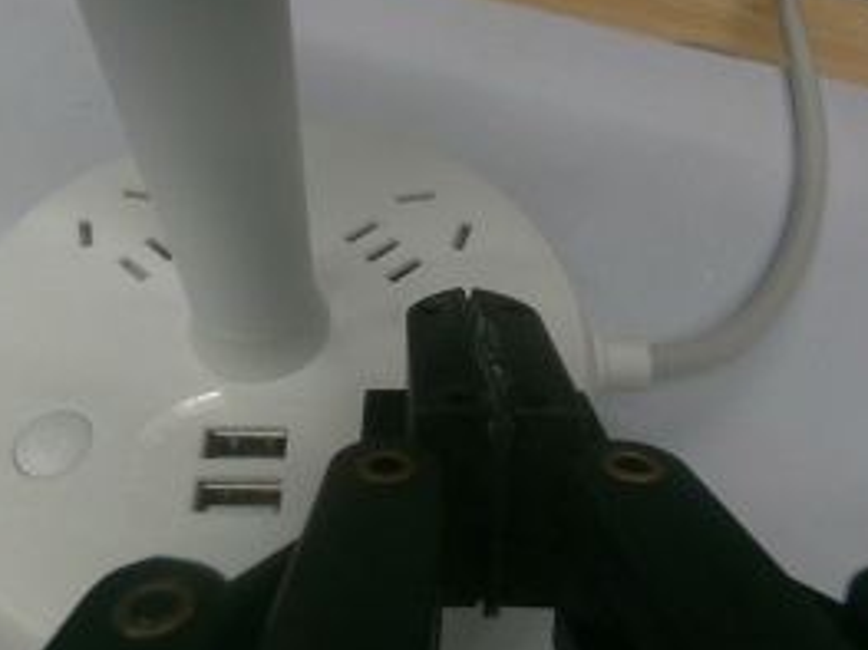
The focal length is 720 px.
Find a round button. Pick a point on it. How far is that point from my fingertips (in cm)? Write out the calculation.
Where the fingertips would meet: at (451, 358), depth ≈ 11.2 cm
Round button: at (54, 440), depth ≈ 11.3 cm
Forward = object depth - fingertip depth = 11.3 - 11.2 = 0.1 cm
Right of the fingertips ≈ -6.3 cm
Down from the fingertips ≈ 1.3 cm
Total distance = √(forward² + right² + down²) = √(0.1² + (-6.3)² + 1.3²) = 6.4 cm
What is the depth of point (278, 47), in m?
0.081
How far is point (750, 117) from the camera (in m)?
0.213
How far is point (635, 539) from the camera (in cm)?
6.2
